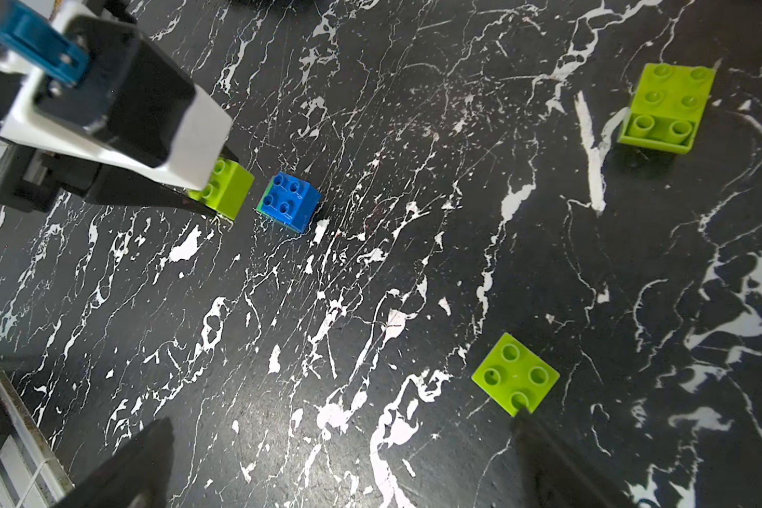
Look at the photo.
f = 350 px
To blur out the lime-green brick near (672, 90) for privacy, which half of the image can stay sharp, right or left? left
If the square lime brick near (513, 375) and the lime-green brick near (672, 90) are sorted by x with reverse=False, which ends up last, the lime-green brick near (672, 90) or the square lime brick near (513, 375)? the lime-green brick
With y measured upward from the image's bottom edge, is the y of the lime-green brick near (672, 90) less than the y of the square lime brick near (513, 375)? no
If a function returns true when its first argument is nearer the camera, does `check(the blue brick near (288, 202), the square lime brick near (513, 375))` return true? no
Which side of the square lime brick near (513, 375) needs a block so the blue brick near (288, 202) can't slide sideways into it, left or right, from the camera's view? left
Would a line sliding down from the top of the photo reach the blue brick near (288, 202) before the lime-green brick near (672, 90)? no
